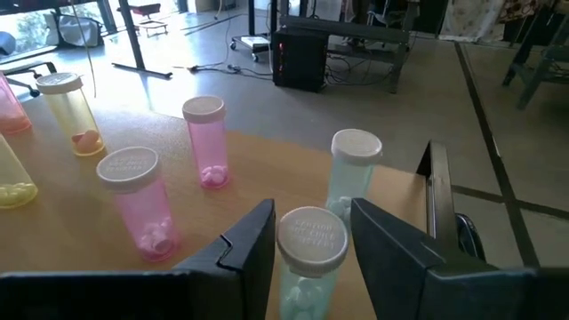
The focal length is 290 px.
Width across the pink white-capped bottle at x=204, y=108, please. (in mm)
About 22mm
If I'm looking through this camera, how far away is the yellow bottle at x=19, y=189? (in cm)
About 18.8cm
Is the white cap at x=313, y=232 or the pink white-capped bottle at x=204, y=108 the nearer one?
The white cap
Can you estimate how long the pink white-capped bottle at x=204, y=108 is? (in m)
About 0.065m
